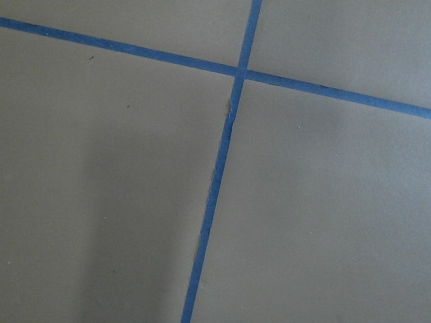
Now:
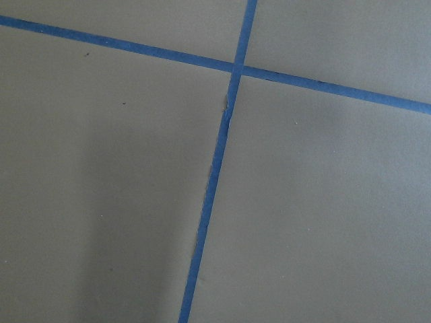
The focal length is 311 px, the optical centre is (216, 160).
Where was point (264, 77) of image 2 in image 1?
[267, 81]
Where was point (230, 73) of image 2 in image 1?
[234, 77]
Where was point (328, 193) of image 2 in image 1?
[330, 197]
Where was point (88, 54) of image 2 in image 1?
[93, 57]
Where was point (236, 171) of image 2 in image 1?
[239, 175]
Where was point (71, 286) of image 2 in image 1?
[73, 288]
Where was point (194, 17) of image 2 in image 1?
[199, 22]
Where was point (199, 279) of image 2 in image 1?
[201, 282]
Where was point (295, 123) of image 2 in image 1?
[298, 127]
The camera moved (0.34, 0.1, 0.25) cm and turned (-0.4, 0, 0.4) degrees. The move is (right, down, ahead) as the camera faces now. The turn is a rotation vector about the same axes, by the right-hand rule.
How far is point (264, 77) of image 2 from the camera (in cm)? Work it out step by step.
In image 1: (267, 81)
Lens distortion: small
Without the rotation = (267, 81) rotated by (0.4, 0, -0.4) degrees = (267, 78)
Disparity in x = 267 - 264 = 3 px, too small to triangulate
Depth: about 33.3 cm
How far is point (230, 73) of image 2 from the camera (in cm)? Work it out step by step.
In image 1: (234, 77)
Lens distortion: small
Without the rotation = (234, 77) rotated by (0.4, 0, -0.4) degrees = (233, 75)
Disparity in x = 233 - 230 = 3 px, too small to triangulate
Depth: about 33.4 cm
